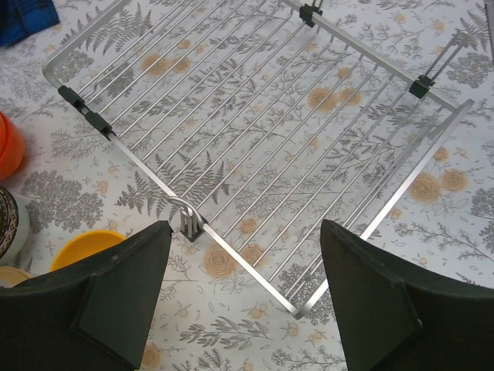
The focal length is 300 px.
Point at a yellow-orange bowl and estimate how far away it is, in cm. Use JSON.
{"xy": [89, 243], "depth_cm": 35.3}
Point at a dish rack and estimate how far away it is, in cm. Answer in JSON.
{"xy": [270, 124], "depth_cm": 42.9}
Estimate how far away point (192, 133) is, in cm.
43.2
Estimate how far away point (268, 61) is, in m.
0.454
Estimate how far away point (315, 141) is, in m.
0.418
